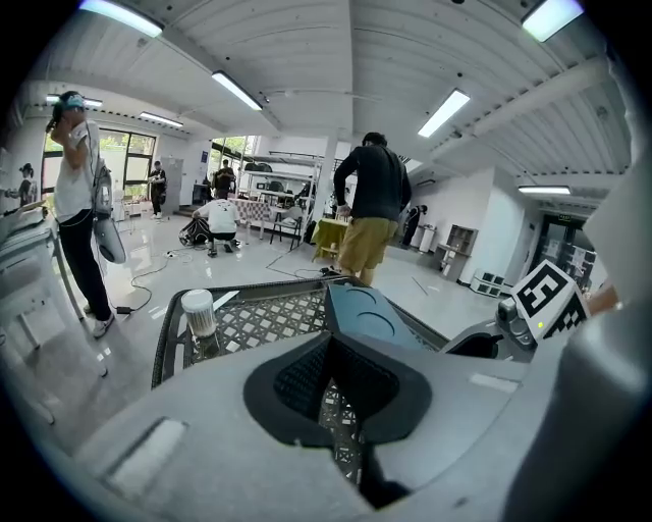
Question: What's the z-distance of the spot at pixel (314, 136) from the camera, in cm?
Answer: 319.0 cm from the camera.

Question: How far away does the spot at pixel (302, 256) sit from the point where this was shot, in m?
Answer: Somewhere near 2.570 m.

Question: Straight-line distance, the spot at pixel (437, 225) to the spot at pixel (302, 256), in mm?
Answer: Roughly 4303 mm in a straight line.

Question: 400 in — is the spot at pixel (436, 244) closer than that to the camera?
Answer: yes

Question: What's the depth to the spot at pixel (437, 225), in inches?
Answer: It's roughly 163.5 in from the lens.

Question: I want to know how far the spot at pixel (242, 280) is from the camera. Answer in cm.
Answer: Estimated at 152.9 cm.

